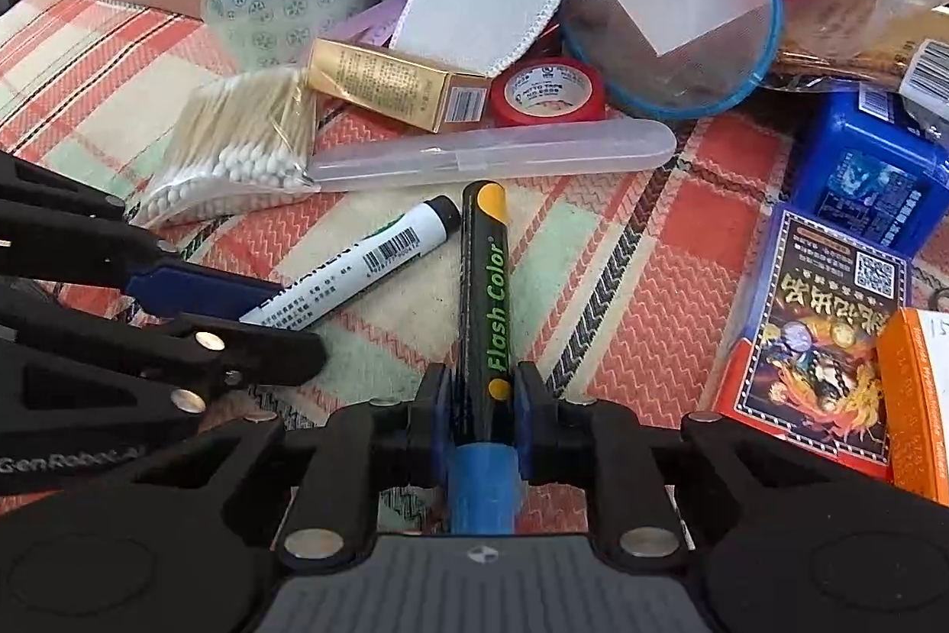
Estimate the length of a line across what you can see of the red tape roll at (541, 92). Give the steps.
Actual size ≈ 4.7 cm
Edge pixels: (489, 95), (603, 86)
Size in pixels = √((603 - 489)² + (95 - 86)²) = 114 px
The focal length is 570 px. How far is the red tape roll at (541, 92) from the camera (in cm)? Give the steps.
Distance = focal length · actual size / size in pixels = 570 · 4.7 / 114 = 23.5 cm
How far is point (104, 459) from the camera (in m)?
0.085
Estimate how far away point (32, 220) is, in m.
0.119
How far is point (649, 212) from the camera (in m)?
0.205
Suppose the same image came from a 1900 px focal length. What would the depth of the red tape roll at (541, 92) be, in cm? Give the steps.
Distance = focal length · actual size / size in pixels = 1900 · 4.7 / 114 = 78.3 cm
